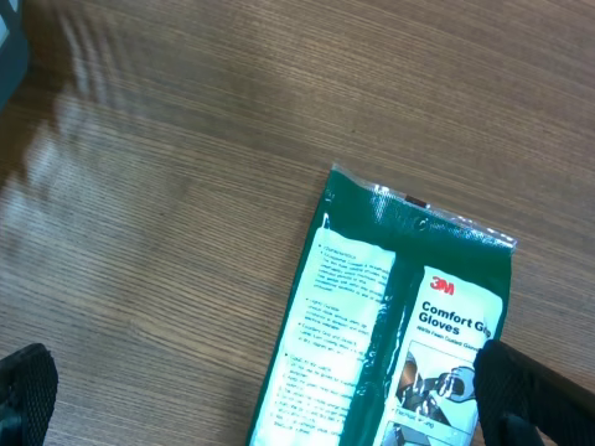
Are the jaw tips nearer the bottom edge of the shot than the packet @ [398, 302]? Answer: yes
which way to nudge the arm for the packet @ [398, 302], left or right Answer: right
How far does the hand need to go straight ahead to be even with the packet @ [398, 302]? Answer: 4.9 inches
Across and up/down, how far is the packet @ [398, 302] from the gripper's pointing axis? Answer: right by 3.1 inches / down by 3.0 inches
